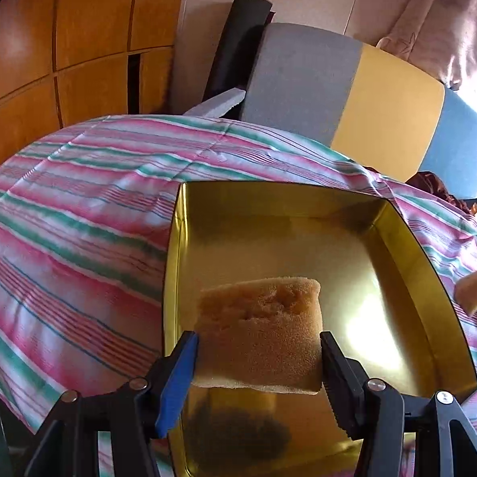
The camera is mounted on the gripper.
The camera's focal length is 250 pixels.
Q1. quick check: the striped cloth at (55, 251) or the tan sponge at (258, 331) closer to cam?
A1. tan sponge

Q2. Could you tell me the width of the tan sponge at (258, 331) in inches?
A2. 2.2

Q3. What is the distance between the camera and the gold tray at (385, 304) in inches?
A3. 10.1

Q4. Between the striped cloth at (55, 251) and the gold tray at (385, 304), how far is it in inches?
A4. 15.6

